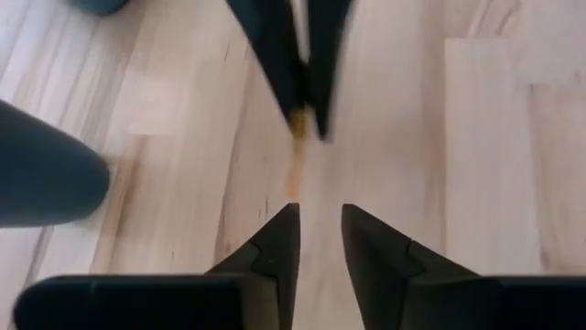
What's the camera's distance to the surface at <246, 161>? about 8.1 in
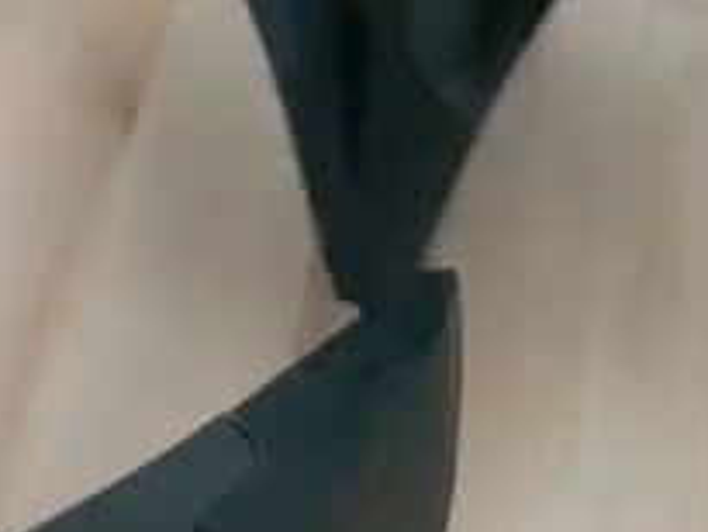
What's the camera's distance to the surface at <682, 447>? about 7.7 in
